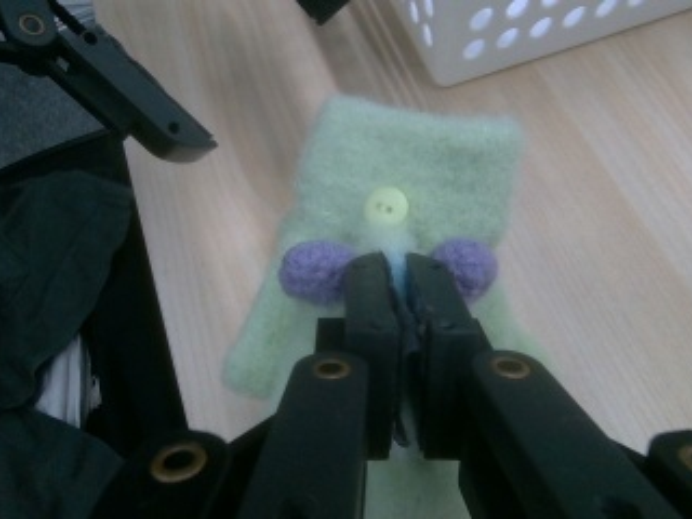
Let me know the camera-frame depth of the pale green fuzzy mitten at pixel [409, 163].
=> 10 centimetres
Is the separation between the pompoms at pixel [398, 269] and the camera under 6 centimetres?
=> No
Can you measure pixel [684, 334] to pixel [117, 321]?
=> 27 centimetres
